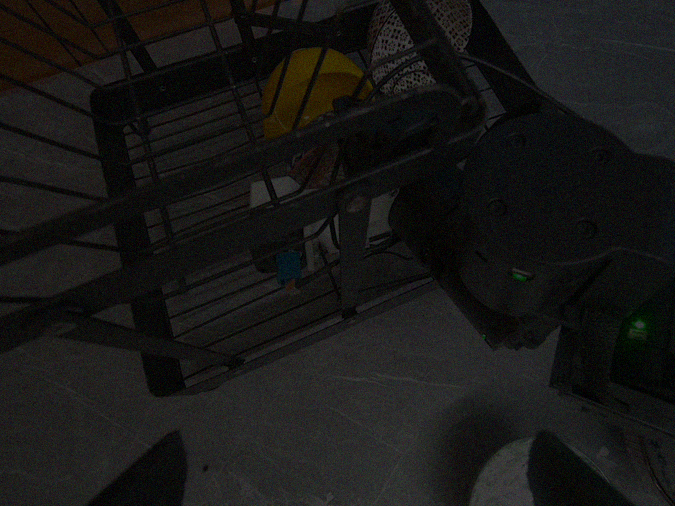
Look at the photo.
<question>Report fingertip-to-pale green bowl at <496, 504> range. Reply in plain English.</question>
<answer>Close to 28.0 centimetres.</answer>
